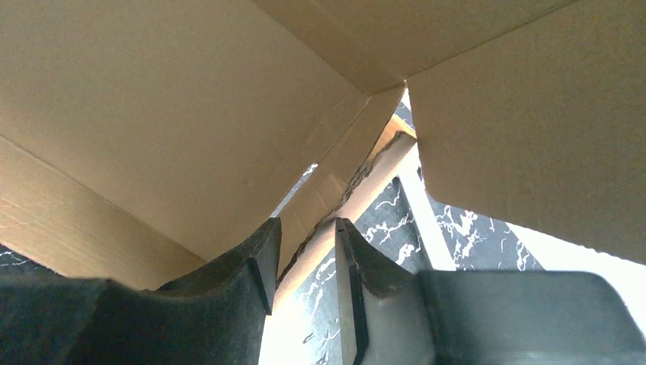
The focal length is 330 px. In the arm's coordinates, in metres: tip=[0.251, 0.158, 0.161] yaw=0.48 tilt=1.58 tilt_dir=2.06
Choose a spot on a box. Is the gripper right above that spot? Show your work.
Box: pixel (178, 103)
Going straight down, the gripper lands at: (210, 315)
Gap right in the image ≈ -0.071 m
Gap up in the image ≈ 0.104 m
Image right, in the arm's axes = (cos(yaw), sin(yaw)) = (cos(0.48), sin(0.48)) = (0.887, 0.462)
Image up, in the arm's axes = (-sin(yaw), cos(yaw)) = (-0.462, 0.887)
Move = gap right × image right + gap up × image up = -0.071 × (0.887, 0.462) + 0.104 × (-0.462, 0.887) = (-0.111, 0.059) m
Goal = tip + move = (0.251, 0.158) + (-0.111, 0.059) = (0.140, 0.217) m
Length of the move = √((-0.111)² + 0.059²) = 0.126 m
Lined up (within 0.02 m)? 0.126 ≥ 0.02, so no
